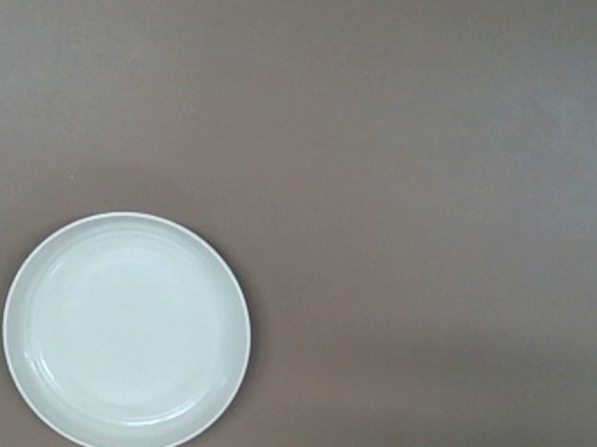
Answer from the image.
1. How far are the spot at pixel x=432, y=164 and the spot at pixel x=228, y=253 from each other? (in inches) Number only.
6.9
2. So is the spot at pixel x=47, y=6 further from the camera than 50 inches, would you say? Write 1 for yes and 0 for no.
0
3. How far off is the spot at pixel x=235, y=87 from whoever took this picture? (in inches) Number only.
21.2
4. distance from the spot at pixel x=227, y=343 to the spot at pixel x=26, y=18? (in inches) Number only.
11.9
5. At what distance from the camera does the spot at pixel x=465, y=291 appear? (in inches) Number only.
22.4
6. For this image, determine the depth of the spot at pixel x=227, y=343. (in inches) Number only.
21.3
